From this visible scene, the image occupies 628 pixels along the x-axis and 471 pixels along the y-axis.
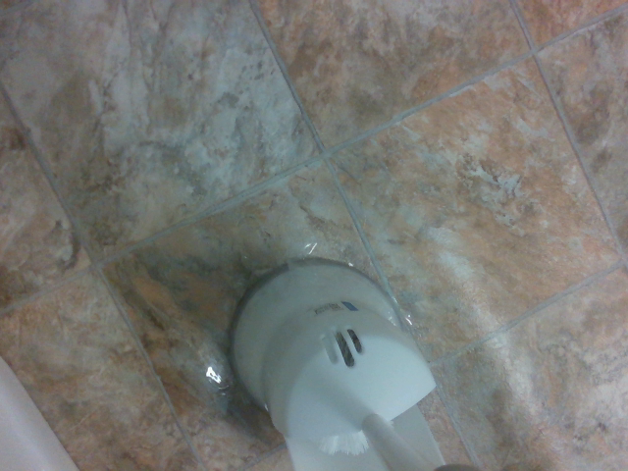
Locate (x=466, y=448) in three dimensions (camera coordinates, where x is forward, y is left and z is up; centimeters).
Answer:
(51.5, -13.0, -18.9)

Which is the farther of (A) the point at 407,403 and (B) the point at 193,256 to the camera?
(B) the point at 193,256

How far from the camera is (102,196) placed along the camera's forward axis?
463mm

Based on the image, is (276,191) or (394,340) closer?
(394,340)

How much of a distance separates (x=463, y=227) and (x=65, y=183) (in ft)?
1.05

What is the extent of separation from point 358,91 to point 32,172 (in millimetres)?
259

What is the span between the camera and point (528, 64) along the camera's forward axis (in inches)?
19.91

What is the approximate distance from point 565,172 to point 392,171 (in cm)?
15.3

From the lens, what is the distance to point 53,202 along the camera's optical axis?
1.501 feet

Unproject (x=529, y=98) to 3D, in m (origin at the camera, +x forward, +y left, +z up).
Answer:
(0.507, -0.181, 0.110)

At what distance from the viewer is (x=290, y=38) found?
473 mm

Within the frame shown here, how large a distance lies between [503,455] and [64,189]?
0.42 m

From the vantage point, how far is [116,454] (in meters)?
0.48

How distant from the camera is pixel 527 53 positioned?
0.51m

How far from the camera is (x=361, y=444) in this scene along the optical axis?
15.72 inches

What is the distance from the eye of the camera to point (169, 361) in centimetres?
47.7

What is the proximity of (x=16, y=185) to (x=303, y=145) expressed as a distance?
220 millimetres

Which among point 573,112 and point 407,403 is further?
point 573,112

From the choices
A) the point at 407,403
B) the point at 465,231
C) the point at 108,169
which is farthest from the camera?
the point at 465,231

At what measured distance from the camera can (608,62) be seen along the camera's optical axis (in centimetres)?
51.6

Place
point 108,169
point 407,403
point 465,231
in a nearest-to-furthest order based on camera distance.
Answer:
point 407,403
point 108,169
point 465,231

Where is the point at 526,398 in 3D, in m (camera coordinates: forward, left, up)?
(0.519, -0.182, -0.147)

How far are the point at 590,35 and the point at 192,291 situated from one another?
0.40 m
